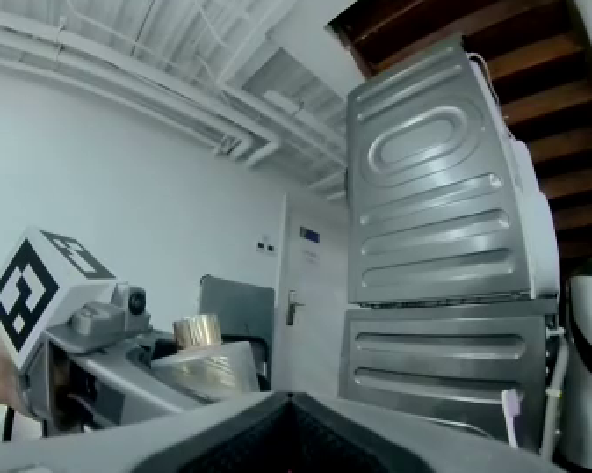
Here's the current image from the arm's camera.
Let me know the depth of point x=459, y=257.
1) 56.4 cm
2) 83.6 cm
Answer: 1
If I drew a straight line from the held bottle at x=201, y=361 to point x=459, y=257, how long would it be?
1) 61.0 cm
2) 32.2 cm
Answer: 1
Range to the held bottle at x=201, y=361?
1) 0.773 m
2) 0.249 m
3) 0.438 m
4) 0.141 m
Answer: 4
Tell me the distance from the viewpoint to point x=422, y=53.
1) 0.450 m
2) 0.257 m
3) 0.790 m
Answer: 3
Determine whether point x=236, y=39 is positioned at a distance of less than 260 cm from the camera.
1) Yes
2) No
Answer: 1
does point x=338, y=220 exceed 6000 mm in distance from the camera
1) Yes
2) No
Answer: 2
